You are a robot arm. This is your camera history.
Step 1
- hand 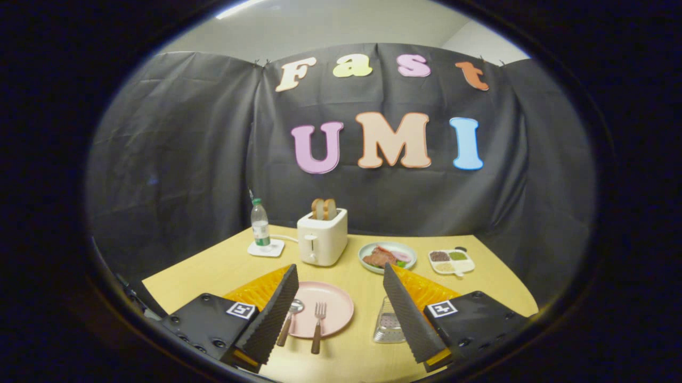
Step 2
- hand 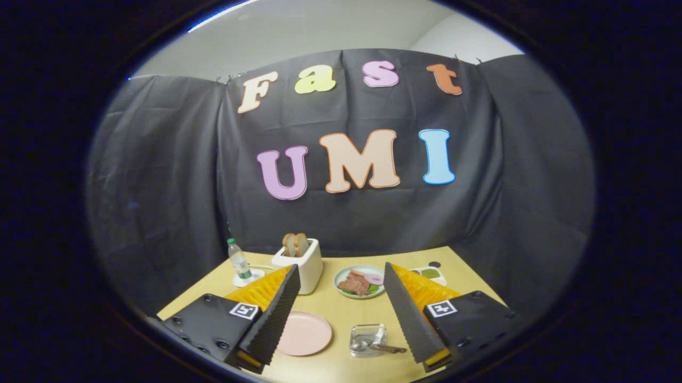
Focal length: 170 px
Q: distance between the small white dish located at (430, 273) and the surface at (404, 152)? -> Roughly 62.1 cm
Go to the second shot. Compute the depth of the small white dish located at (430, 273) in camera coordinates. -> Roughly 54.5 cm
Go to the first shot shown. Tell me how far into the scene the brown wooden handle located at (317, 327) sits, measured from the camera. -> Roughly 26.9 cm
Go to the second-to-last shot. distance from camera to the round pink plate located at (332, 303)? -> Roughly 35.3 cm
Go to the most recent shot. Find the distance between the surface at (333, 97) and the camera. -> Roughly 74.8 cm
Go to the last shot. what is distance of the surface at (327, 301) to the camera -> Roughly 48.6 cm
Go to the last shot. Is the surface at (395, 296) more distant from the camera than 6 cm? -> Yes
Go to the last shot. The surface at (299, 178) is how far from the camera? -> Roughly 84.2 cm
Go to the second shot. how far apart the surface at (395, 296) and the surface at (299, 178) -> Roughly 80.7 cm
